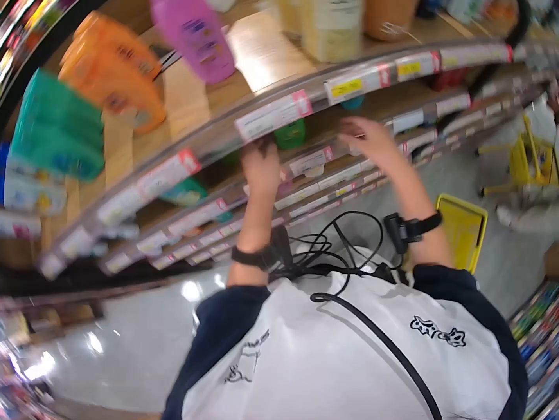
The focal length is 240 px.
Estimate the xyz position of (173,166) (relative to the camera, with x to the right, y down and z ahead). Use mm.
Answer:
(-138, -59, 292)

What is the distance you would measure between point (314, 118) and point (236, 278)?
332 mm

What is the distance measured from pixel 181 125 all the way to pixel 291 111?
144mm

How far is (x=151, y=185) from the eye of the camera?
299 mm

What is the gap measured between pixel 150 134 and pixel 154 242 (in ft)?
1.054

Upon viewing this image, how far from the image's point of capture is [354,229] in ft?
4.313

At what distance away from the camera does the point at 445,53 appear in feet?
0.836

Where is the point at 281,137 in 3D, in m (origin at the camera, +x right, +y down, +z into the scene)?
(0.004, -0.136, 0.439)

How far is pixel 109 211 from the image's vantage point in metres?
0.299

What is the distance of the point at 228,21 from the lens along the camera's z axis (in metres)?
0.300

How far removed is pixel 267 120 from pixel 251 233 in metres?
0.175

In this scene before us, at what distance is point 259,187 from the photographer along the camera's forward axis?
1.232ft

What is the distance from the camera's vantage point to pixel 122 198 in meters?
0.294

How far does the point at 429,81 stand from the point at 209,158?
562 millimetres

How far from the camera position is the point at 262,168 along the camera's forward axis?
14.62 inches

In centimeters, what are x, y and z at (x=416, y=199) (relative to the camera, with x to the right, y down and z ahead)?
(20.9, -1.9, 32.5)

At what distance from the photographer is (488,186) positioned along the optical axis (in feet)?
3.875
